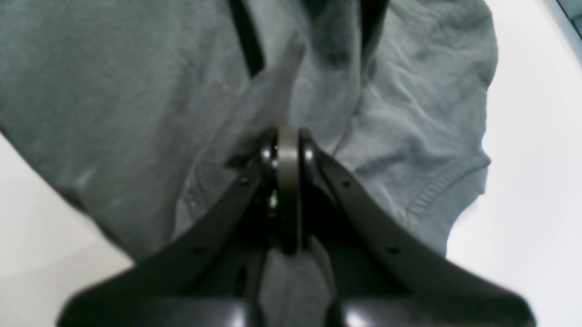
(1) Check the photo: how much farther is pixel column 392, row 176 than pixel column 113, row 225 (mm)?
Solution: About 49 millimetres.
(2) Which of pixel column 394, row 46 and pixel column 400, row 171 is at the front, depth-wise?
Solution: Pixel column 400, row 171.
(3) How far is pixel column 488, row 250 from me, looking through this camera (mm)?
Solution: About 179 millimetres.
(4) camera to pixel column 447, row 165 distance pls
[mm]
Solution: About 158 millimetres.
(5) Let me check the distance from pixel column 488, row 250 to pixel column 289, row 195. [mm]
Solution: About 174 millimetres.
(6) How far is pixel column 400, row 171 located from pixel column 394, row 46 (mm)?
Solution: About 88 millimetres.
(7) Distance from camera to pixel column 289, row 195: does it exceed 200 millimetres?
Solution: Nope.
